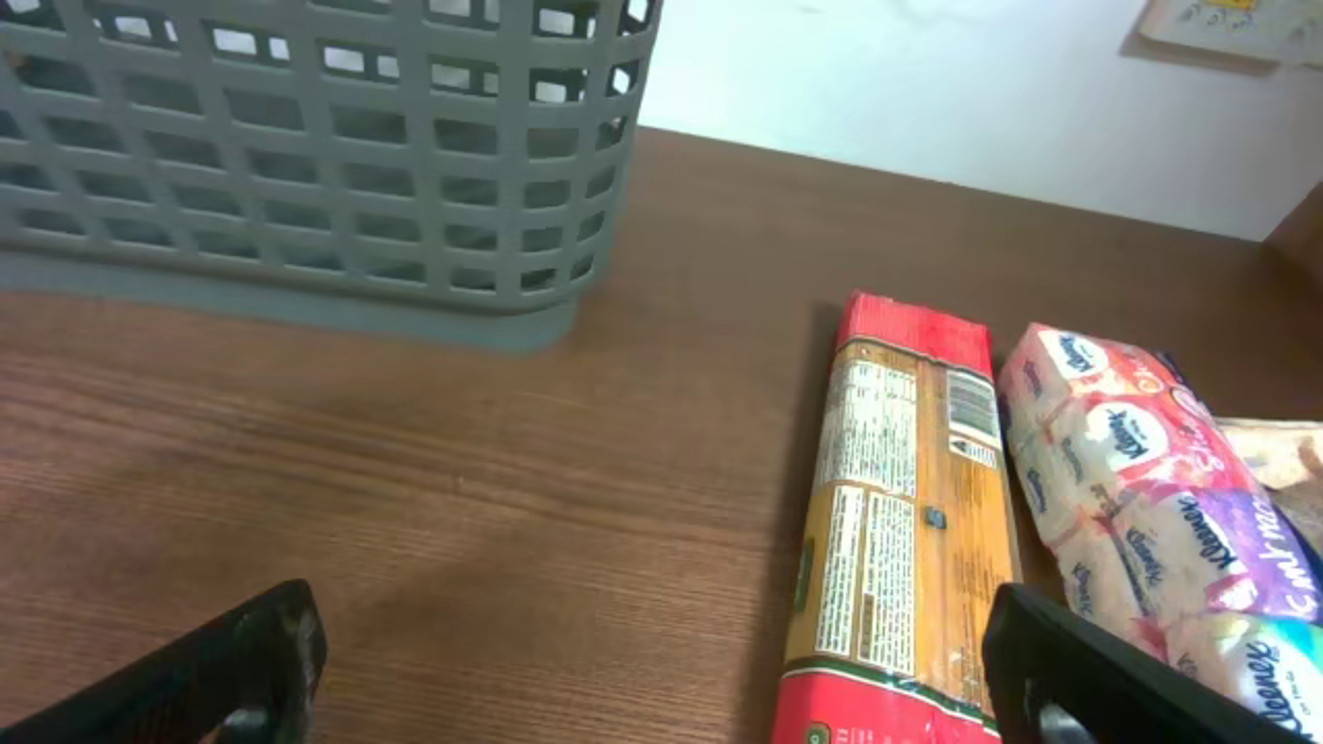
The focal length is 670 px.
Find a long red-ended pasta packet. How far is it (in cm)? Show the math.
Position in the image: (906, 561)
Endpoints: (807, 516), (1011, 546)
Apparent size = sqrt((1011 - 807)^2 + (546 - 516)^2) = 206 px
Real size: about 8.3 cm
Depth = focal length * real size / apparent size = 670 * 8.3 / 206 = 27.0 cm
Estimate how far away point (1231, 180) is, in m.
0.577
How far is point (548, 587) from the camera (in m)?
0.252
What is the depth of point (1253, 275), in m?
0.557
